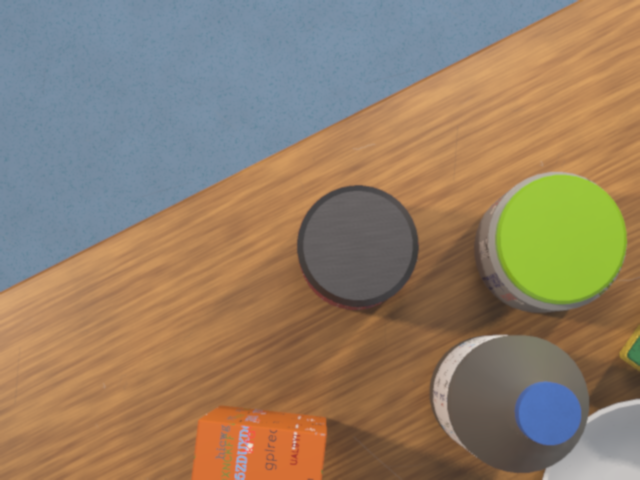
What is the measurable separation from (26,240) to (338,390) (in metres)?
0.934

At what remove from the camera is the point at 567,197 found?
0.966 metres

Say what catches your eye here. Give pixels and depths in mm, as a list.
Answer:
- bottle [510,401]: 814 mm

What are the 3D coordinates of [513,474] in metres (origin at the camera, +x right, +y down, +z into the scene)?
(0.129, 0.156, 1.072)

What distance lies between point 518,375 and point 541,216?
0.493 ft

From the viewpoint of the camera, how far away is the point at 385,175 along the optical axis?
3.556 ft

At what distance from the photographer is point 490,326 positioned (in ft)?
3.535

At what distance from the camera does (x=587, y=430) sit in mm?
1045

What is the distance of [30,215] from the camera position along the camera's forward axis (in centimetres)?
193.1

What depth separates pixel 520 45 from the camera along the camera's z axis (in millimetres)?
1089

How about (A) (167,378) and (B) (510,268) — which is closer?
(B) (510,268)

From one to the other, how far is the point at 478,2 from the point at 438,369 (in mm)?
985

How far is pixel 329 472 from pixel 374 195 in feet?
0.685

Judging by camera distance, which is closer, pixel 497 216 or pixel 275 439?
pixel 275 439

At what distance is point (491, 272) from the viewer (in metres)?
1.004

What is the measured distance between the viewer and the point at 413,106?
1.087 meters

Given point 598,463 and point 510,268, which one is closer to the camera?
point 510,268

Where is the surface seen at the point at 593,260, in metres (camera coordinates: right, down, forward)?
(0.164, 0.012, 0.963)
